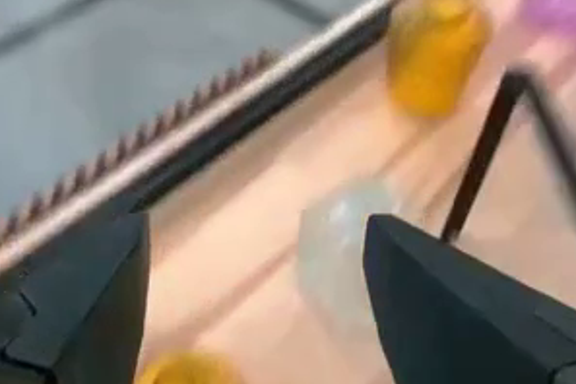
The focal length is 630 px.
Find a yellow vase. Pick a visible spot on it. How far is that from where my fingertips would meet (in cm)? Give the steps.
Where the fingertips would meet: at (267, 243), depth ~ 11.0 cm
Yellow vase: at (441, 20), depth ~ 44.7 cm
Forward = object depth - fingertip depth = 44.7 - 11.0 = 33.7 cm
Right of the fingertips ~ 15.5 cm
Down from the fingertips ~ -10.0 cm
Distance = sqrt(forward**2 + right**2 + down**2) = sqrt(33.7**2 + 15.5**2 + (-10.0)**2) = 38.4 cm
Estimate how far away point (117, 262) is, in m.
0.083
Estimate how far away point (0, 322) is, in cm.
6.6
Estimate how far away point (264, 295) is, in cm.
40.3
